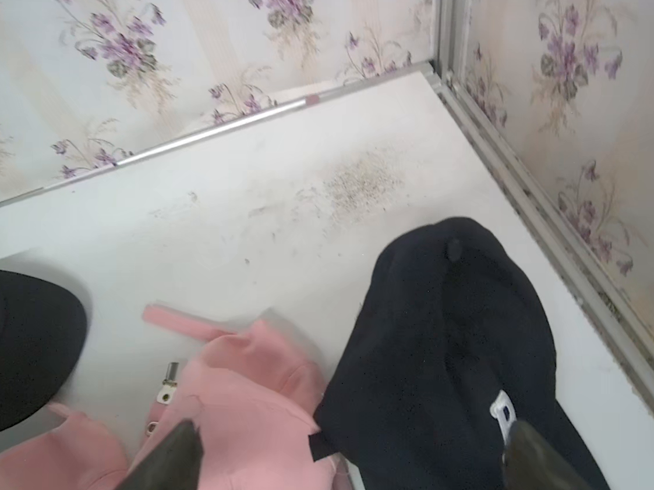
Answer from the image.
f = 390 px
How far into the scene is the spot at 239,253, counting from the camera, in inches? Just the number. 17.9
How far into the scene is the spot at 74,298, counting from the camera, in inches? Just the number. 17.8
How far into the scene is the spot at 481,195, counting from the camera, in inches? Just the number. 17.1
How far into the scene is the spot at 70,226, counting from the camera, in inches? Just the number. 20.8
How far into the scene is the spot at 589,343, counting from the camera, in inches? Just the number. 13.3
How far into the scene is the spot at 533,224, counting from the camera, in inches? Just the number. 16.8
